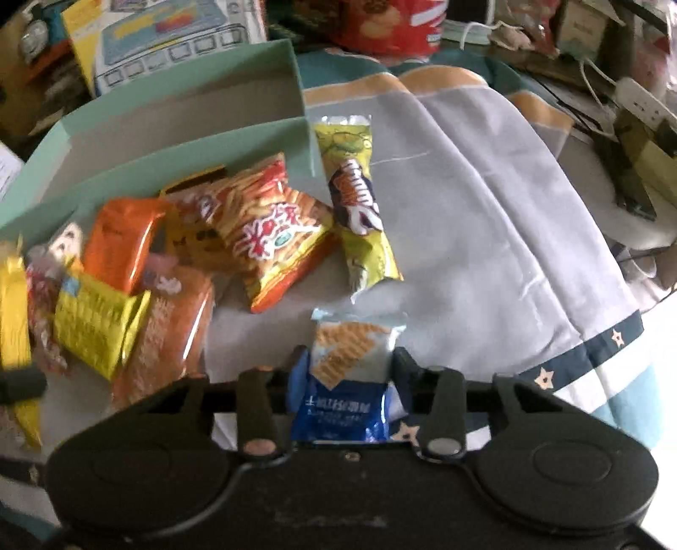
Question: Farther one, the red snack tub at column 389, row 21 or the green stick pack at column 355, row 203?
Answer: red snack tub

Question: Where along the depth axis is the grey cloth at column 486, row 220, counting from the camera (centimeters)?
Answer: 22.2

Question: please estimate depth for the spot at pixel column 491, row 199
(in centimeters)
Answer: 23.4

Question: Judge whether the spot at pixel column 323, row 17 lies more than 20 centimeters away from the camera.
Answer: yes

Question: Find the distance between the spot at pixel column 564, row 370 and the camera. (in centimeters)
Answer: 16.2

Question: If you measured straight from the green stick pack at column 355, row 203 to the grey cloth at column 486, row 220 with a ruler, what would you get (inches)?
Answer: 4.3

